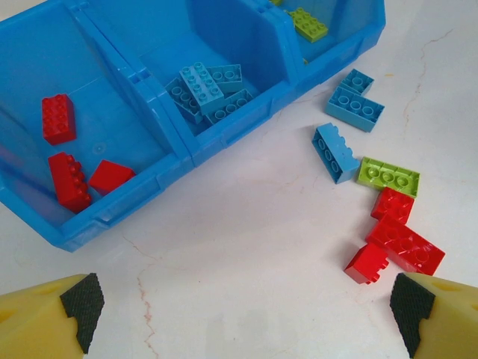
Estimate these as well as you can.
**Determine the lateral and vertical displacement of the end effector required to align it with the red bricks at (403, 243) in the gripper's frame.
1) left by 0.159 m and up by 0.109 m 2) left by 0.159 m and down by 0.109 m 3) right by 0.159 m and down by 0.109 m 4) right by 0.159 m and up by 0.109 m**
3

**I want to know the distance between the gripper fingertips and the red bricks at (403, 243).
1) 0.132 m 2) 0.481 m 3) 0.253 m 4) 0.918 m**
3

